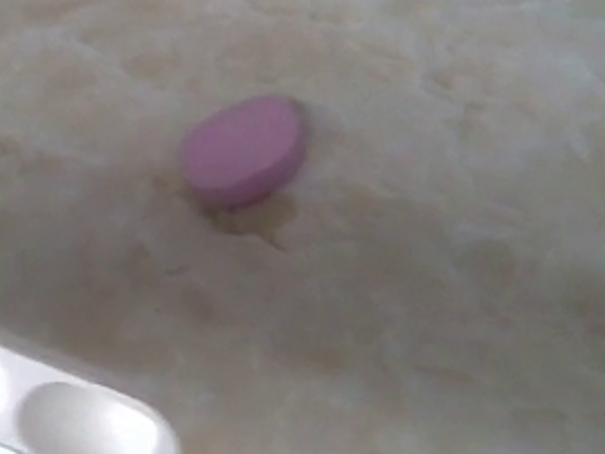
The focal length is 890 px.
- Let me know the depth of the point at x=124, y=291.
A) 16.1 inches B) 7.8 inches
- A
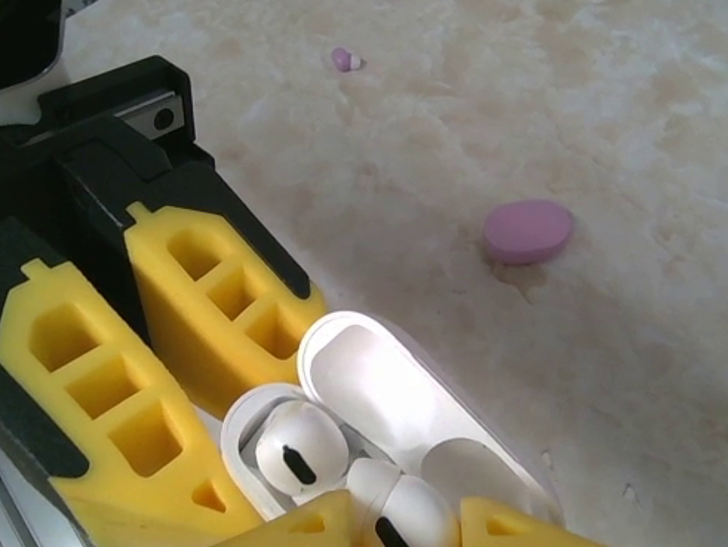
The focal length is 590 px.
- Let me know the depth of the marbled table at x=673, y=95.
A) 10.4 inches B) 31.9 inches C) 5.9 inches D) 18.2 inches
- D
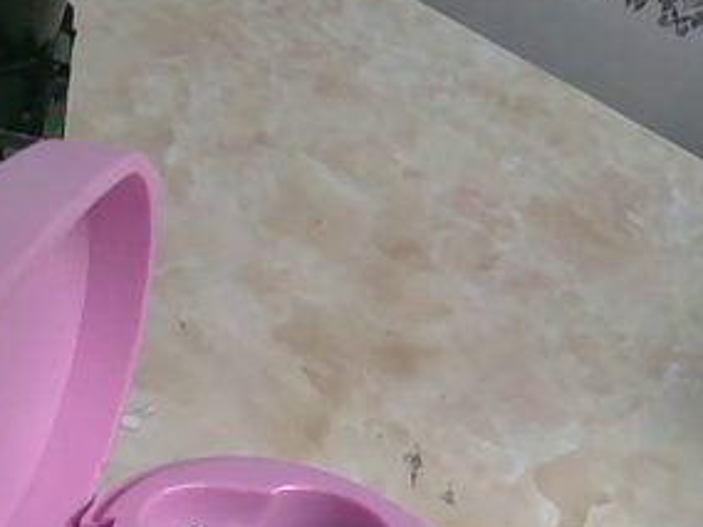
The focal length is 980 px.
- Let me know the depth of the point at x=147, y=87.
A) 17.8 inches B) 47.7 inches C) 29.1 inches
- A
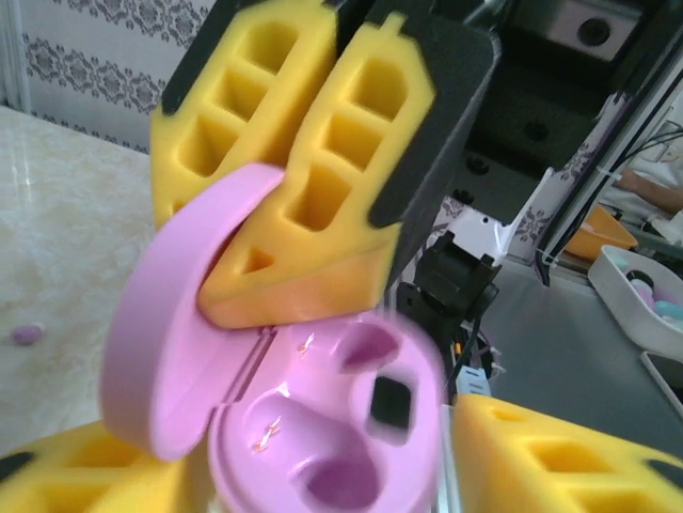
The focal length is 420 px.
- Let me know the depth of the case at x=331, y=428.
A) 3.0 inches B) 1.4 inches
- A
